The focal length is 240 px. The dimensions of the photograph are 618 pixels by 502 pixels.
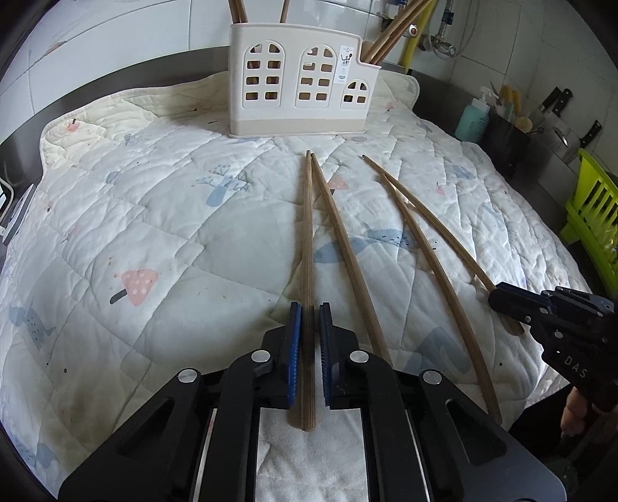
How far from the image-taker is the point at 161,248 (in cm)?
13.7

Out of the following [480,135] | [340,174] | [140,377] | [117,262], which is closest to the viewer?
[140,377]

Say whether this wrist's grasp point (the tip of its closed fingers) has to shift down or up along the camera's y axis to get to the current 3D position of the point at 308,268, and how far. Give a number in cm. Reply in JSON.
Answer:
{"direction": "up", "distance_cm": 2.3}

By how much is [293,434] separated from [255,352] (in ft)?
0.16

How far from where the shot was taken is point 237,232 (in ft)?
0.51

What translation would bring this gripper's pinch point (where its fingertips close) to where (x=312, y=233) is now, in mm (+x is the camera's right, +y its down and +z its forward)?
(1, -46, 32)

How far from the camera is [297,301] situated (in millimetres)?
129

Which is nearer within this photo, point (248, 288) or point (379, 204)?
point (248, 288)

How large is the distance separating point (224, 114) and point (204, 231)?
0.812 ft

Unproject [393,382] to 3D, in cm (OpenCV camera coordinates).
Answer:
(2.6, 4.2, 6.3)

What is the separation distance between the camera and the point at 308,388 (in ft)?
0.33

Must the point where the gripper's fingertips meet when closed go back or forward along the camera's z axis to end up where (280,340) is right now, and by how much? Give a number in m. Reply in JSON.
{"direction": "back", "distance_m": 0.038}

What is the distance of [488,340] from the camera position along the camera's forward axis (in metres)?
0.12

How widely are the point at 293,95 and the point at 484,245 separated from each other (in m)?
0.26

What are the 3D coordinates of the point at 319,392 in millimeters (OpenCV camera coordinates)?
(4, 68, 99)

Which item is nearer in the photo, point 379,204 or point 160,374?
point 160,374

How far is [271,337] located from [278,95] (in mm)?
251

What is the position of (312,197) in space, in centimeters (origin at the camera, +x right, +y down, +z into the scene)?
(0.1, -4.1, 18.7)

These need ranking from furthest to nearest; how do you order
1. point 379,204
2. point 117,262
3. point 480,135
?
point 480,135 > point 379,204 > point 117,262

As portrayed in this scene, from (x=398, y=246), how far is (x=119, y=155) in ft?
1.09

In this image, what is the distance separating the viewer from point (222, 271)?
13.5cm

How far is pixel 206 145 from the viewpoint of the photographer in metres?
0.23

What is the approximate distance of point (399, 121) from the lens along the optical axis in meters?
0.39

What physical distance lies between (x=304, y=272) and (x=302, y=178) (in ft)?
0.33

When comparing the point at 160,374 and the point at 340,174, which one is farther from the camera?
the point at 340,174

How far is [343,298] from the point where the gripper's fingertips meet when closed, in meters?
0.02

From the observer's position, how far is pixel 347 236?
0.17 meters
